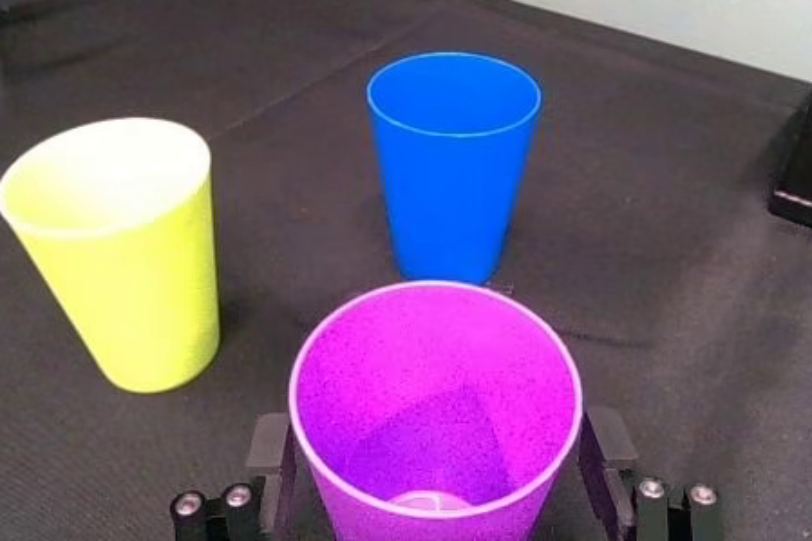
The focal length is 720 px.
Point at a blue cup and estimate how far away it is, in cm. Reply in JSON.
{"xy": [454, 113], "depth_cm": 29.8}
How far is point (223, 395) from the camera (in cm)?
25.4
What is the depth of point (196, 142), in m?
0.234
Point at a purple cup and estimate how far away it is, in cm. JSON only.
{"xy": [434, 393], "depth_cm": 19.9}
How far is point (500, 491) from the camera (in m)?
0.203
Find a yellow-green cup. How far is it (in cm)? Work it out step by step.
Location: (105, 201)
Edges: (99, 121), (114, 381)
Size in the image = sqrt((114 - 99)^2 + (381 - 121)^2) = 260 px
Actual size ≈ 9.1 cm
Depth = focal length * actual size / size in the image = 720 * 9.1 / 260 = 25.2 cm
